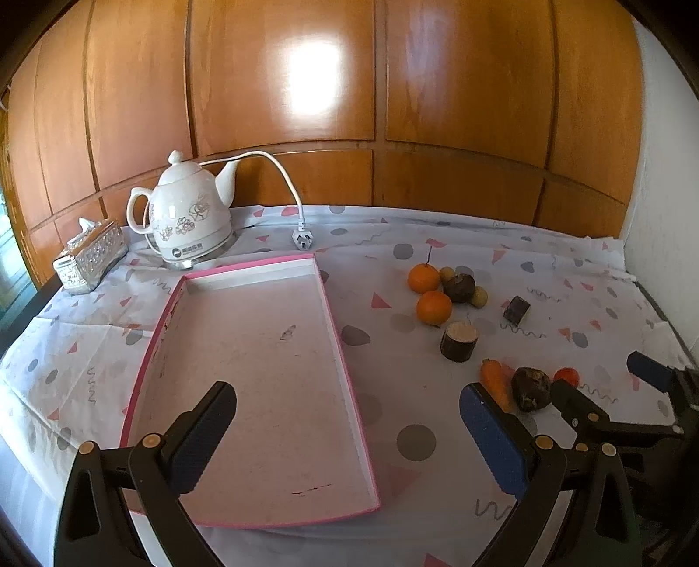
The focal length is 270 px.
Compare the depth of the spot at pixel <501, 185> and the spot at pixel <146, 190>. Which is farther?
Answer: The more distant is the spot at pixel <501, 185>.
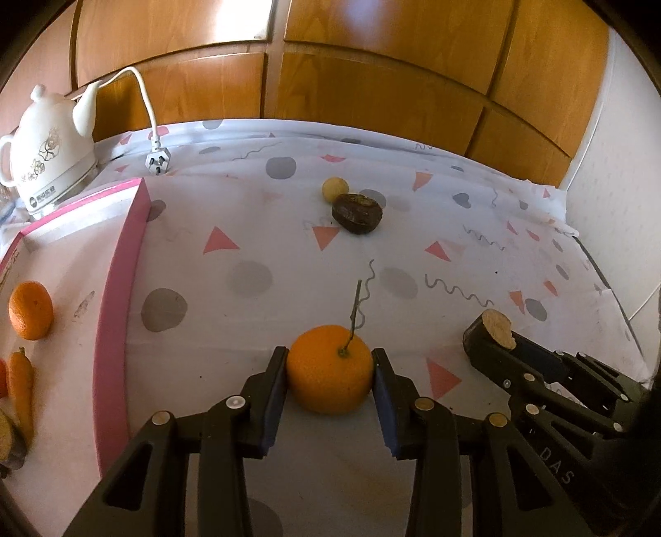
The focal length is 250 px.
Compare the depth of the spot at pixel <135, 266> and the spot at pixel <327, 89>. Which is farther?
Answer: The more distant is the spot at pixel <327, 89>.
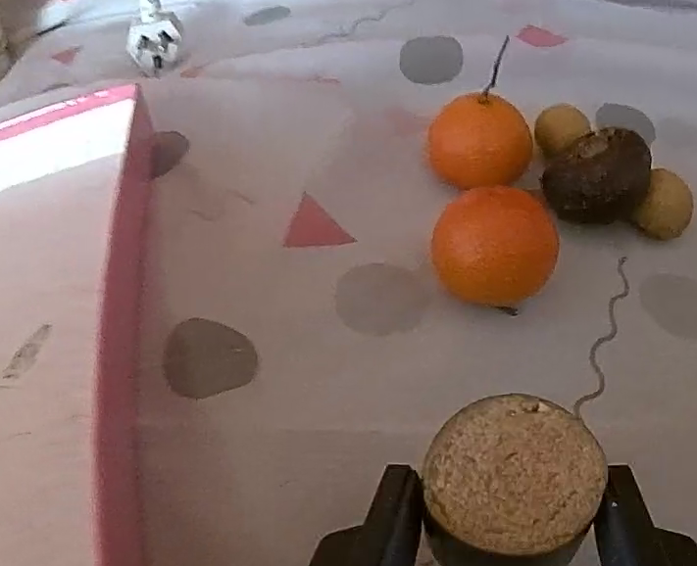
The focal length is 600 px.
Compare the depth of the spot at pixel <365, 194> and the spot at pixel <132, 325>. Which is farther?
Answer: The more distant is the spot at pixel <365, 194>.
